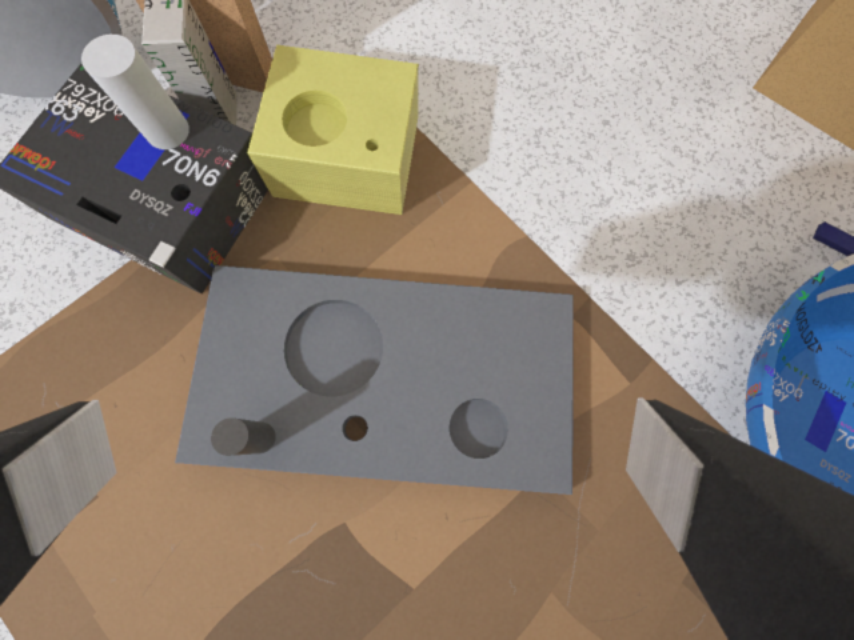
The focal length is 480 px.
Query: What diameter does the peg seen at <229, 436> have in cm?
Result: 1.3 centimetres
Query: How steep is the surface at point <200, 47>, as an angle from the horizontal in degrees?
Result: 90°
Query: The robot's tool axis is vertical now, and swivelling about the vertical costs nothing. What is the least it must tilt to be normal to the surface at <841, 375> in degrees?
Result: 0°
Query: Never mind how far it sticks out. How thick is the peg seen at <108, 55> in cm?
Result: 1.8 centimetres
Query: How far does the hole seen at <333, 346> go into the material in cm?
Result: 0.5 centimetres
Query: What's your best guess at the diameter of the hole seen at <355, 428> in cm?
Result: 1.1 centimetres
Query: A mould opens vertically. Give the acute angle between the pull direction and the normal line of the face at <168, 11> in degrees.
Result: 0°
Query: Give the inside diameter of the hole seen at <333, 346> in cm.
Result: 4.3 centimetres
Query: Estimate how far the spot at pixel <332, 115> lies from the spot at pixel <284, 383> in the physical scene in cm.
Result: 12.2 centimetres
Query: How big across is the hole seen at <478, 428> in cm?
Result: 2.5 centimetres
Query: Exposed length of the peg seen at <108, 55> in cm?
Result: 4.1 centimetres
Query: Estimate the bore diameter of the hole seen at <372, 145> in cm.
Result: 0.6 centimetres
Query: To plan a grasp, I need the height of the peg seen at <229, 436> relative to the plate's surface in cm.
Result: 3.4 centimetres
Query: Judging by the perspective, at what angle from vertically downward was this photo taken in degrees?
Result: 14°
